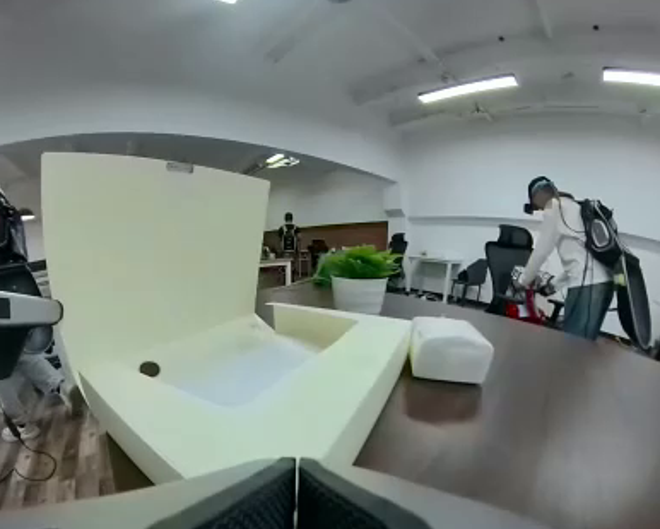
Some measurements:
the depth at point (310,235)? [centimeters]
707.2 cm
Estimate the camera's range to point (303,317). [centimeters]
41.0 cm
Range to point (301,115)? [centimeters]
347.9 cm
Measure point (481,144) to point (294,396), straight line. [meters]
4.951 m
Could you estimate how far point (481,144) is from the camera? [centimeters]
393.9 cm
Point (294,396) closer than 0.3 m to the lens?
yes
